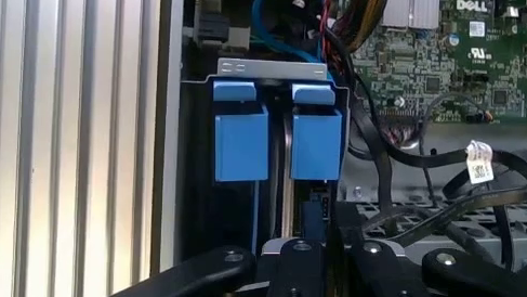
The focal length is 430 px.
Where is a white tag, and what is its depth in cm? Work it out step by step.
Position in the image: (478, 160)
Edge pixels: (478, 141), (481, 182)
Apparent size = √((481 - 478)² + (182 - 141)²) = 41 px
Real size ≈ 2.0 cm
Depth = focal length · real size / apparent size = 430 · 2.0 / 41 = 21.0 cm
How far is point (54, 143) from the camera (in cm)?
30.4
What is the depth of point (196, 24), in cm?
17.8
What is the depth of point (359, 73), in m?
0.317
